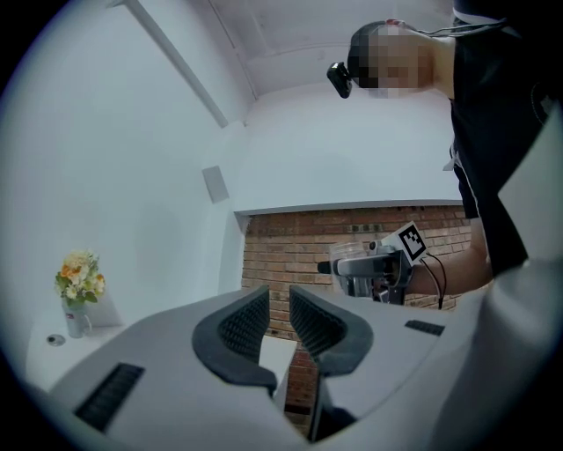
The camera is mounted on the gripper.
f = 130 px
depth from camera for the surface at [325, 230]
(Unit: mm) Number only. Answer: 786
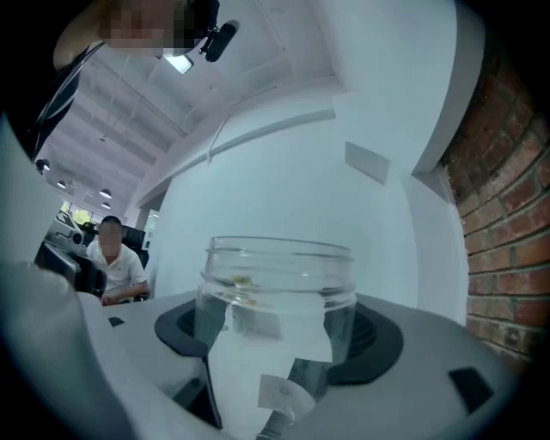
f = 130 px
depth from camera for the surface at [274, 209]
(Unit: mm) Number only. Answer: 707
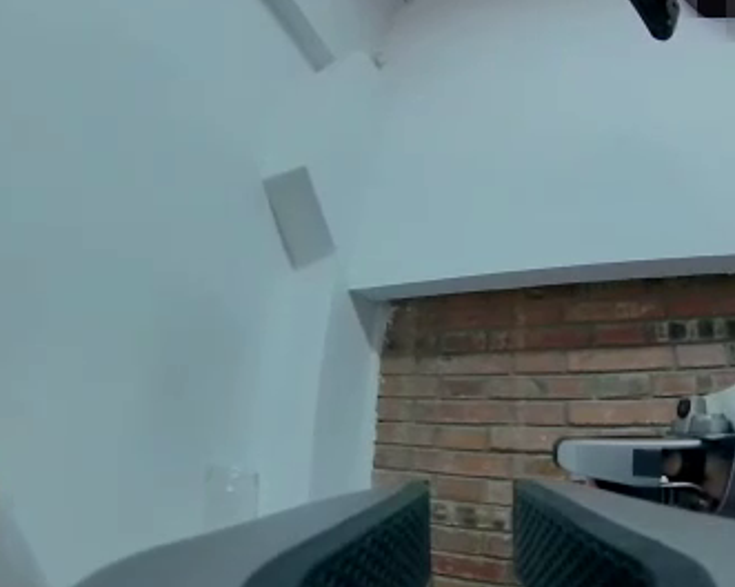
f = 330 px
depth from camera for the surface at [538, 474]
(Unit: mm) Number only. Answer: 571
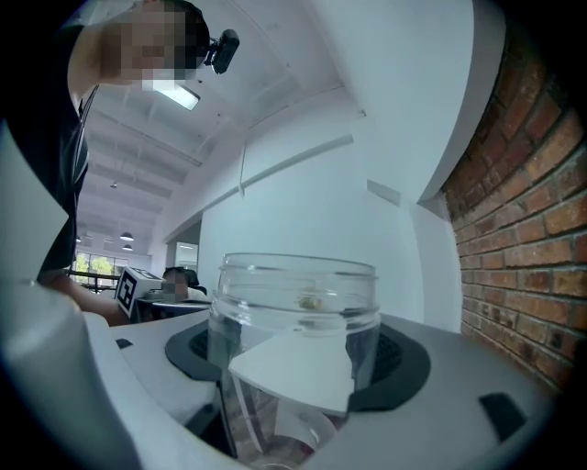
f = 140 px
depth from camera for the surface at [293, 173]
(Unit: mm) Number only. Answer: 1225
